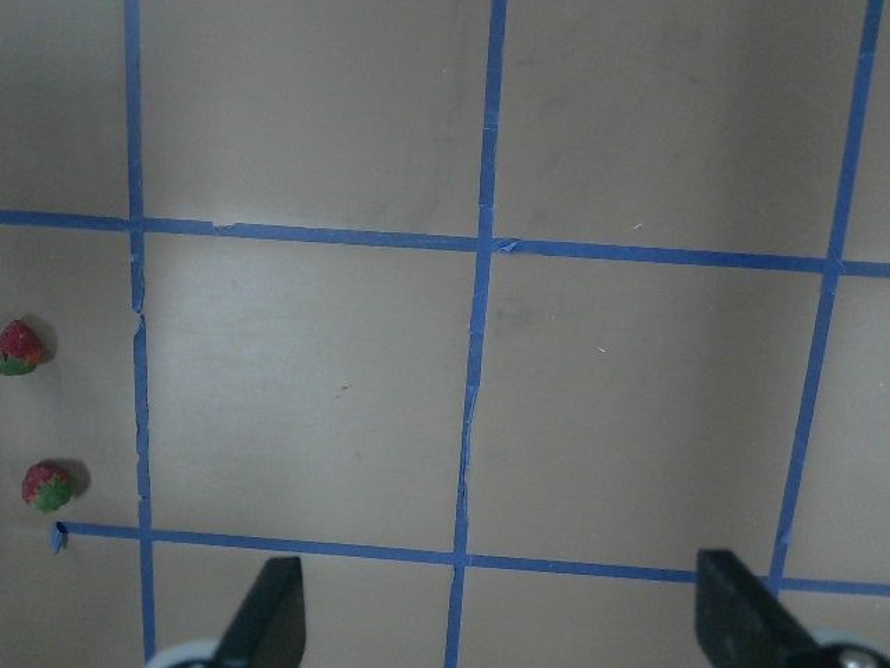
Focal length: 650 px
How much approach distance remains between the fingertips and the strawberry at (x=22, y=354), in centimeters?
Close to 29.2 cm.
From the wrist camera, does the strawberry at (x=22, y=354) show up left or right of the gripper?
Easy: left.
